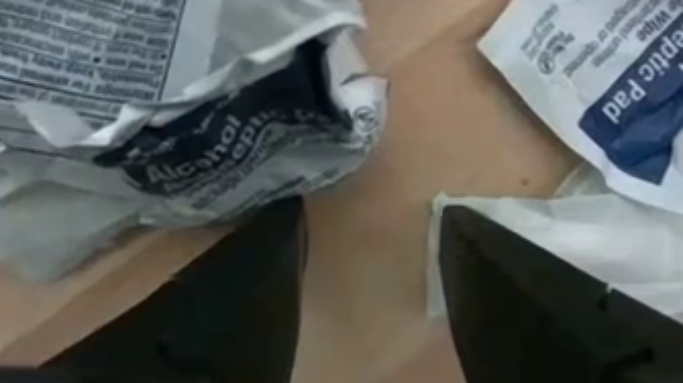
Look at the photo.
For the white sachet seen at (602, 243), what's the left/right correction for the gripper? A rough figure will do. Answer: 4 cm right
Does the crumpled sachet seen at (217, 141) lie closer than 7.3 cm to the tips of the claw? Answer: Yes
